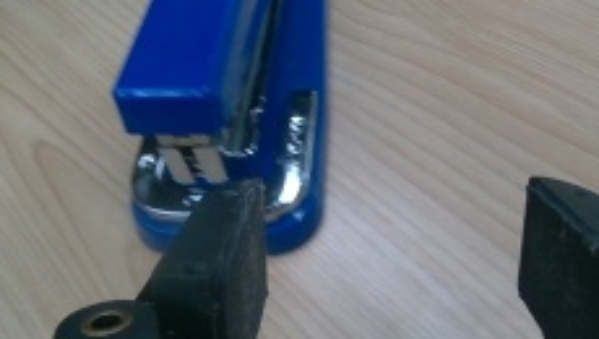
### Which is closer: the point at (459, 116), the point at (108, 56)?
A. the point at (459, 116)
B. the point at (108, 56)
A

### Can you tell me whether the point at (261, 110) or the point at (569, 329) is closer to the camera?
A. the point at (569, 329)
B. the point at (261, 110)
A

### The point at (459, 116) is how far from the point at (569, 329)?
A. 12 cm
B. 7 cm
A

### distance from camera to the point at (475, 254)?
A. 11 cm
B. 16 cm
B

### Work out how far the point at (589, 269) is from the camera's viewpoint.
A. 2 cm
B. 4 cm
C. 7 cm
D. 1 cm
C

